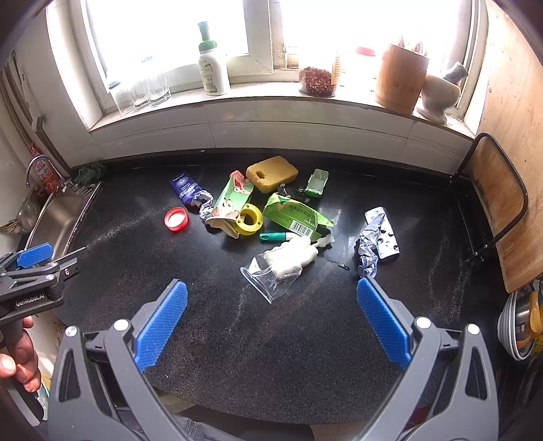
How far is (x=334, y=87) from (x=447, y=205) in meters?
0.41

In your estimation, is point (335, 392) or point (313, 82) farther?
point (313, 82)

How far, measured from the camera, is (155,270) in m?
0.36

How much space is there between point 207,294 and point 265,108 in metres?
0.38

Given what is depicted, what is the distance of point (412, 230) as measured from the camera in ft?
1.23

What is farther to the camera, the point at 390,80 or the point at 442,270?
the point at 442,270

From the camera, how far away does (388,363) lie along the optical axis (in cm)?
24.2

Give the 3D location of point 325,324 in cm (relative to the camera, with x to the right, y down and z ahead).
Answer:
(8.3, 16.3, 29.4)

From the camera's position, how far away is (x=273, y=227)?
15.69 inches

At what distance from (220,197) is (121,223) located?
30.3 centimetres

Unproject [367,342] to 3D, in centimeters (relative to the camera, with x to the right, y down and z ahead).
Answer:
(15.2, 19.5, 27.0)

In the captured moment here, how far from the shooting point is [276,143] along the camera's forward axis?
1.492ft

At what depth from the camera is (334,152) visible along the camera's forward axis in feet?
1.48

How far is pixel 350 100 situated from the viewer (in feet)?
1.11

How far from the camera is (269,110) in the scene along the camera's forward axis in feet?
1.26

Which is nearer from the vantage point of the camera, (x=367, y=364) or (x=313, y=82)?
(x=367, y=364)

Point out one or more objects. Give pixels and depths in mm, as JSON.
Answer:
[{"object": "black counter", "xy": [238, 340], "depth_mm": 288}, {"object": "red lid", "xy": [176, 218], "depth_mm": 417}, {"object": "yellow sponge", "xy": [272, 173], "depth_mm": 411}, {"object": "yellow tape roll", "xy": [251, 220], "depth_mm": 407}, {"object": "windowsill", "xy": [256, 90], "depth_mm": 375}, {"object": "blue wrapper", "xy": [185, 188], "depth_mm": 449}]

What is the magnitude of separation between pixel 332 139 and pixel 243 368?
1.552ft
